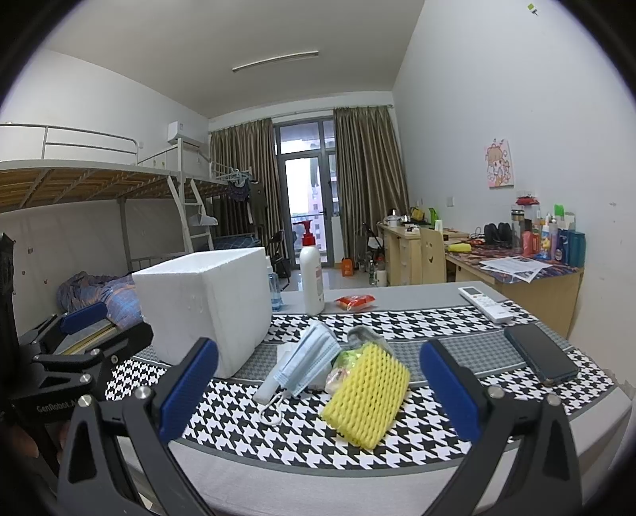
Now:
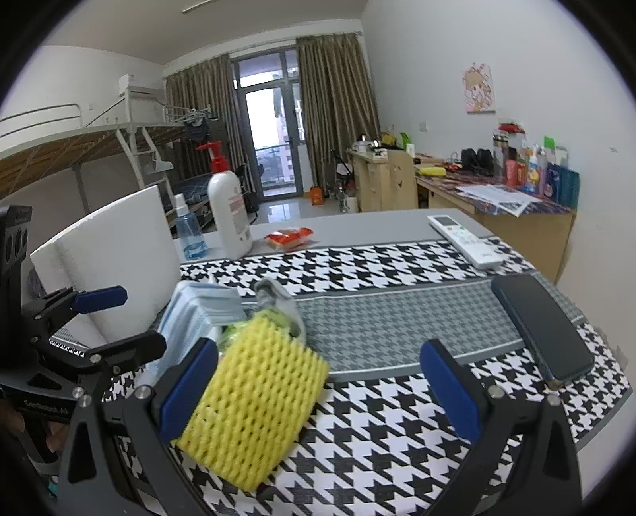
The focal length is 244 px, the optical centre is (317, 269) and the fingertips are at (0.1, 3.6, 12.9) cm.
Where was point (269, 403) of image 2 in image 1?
[383, 391]
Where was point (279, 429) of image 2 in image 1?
[388, 407]
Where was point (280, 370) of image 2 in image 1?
[387, 373]
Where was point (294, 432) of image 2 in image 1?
[395, 410]
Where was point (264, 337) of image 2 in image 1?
[377, 354]
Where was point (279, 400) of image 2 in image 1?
[388, 390]
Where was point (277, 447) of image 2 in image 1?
[387, 418]
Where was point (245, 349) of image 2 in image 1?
[368, 360]
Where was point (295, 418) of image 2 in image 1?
[396, 402]
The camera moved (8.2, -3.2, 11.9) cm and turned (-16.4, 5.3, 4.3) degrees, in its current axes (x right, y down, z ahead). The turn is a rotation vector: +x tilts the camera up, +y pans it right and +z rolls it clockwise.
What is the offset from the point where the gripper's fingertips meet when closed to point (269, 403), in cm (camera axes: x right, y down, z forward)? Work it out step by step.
In image 1: (383, 391)
Lens distortion: large, but it has little effect on this depth
Without the rotation = (383, 391) rotated by (16.4, -5.3, -4.3) degrees = (360, 307)
Parallax in y = 307 - 403 = -96 px
Pixels from centre = 307 - 269 = 38 px
Depth = (focal length · move down - pixels from centre · move ahead) / parallax = (244 · (-3.2) - 38 · 11.9) / (-96) = (-780.8 - 452.2) / (-96) = -1233 / (-96) = 12.8 cm
Right of the camera ≈ -2.9 cm
Down from the camera ≈ 8.0 cm
From the fingertips = (right, down, depth) - fingertips = (-2.9, 8.0, 12.8) - (0.1, 3.6, 12.9) = (-3.0, 4.4, -0.1) cm
Between the fingers? no
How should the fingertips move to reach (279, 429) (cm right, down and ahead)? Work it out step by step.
In image 1: (388, 407)
Lens distortion: large, but it has little effect on this depth
Without the rotation = (388, 407) rotated by (16.4, -5.3, -4.3) degrees = (364, 320)
Parallax in y = 320 - 429 = -109 px
Pixels from centre = 320 - 269 = 51 px
Depth = (focal length · move down - pixels from centre · move ahead) / parallax = (244 · (-3.2) - 51 · 11.9) / (-109) = (-780.8 - 606.9) / (-109) = -1387.7 / (-109) = 12.7 cm
Right of the camera ≈ -2.4 cm
Down from the camera ≈ 9.9 cm
From the fingertips = (right, down, depth) - fingertips = (-2.4, 9.9, 12.7) - (0.1, 3.6, 12.9) = (-2.5, 6.3, -0.2) cm
Between the fingers? no
